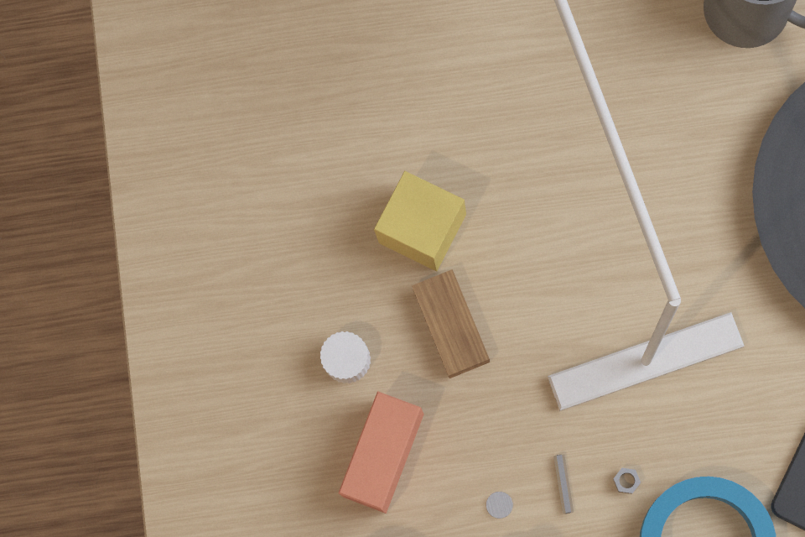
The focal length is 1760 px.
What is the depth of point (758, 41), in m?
1.49
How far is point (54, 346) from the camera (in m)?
2.30
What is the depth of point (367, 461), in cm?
140.2
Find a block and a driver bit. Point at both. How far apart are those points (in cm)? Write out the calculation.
Block: at (420, 221), depth ≈ 143.3 cm
Driver bit: at (563, 483), depth ≈ 143.0 cm
Offset across the image ≈ 24.3 cm
Depth offset = 143.3 - 143.0 = 0.3 cm
Distance = sqrt(offset across the image^2 + depth offset^2) = sqrt(24.3^2 + 0.3^2) = 24.3 cm
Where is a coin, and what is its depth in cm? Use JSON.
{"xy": [499, 504], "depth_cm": 143.6}
